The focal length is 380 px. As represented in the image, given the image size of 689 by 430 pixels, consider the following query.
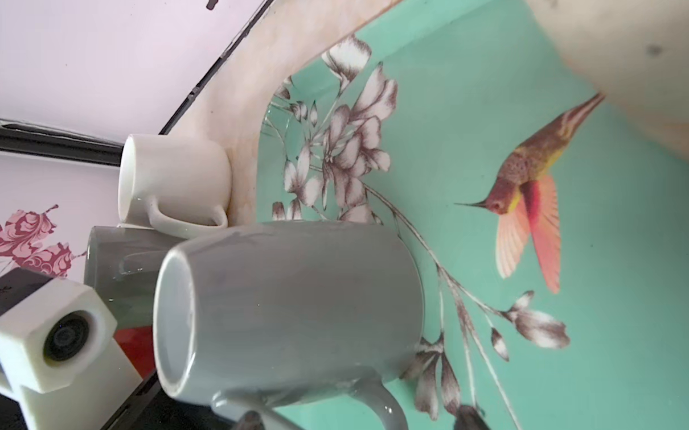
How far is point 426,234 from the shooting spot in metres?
0.19

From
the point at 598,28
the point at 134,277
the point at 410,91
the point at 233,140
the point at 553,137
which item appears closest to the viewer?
the point at 598,28

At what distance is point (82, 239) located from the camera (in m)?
0.71

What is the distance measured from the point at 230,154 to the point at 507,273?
1.085 ft

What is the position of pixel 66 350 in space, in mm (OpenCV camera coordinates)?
(-120, 55, 170)

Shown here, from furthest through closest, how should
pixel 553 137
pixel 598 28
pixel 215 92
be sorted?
pixel 215 92
pixel 553 137
pixel 598 28

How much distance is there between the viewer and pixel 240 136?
1.312 feet

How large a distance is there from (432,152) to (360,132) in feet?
0.20

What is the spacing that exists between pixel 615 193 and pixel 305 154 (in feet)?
0.67

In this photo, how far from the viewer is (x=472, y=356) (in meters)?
0.17

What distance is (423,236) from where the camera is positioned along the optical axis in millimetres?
192

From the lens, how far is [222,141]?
434 millimetres

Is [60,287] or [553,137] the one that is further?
[60,287]

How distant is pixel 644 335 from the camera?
0.385ft

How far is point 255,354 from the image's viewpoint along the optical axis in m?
0.15

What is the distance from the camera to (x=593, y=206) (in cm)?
13.2

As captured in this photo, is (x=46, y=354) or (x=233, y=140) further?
(x=233, y=140)

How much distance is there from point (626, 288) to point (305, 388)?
124mm

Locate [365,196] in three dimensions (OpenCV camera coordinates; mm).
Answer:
(13, -11, 230)

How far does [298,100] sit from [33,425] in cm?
23.4

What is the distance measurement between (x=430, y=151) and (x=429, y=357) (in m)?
0.10

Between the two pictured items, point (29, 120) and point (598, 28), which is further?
point (29, 120)

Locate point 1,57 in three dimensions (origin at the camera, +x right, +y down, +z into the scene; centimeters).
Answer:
(-43.6, -18.8, 50.4)
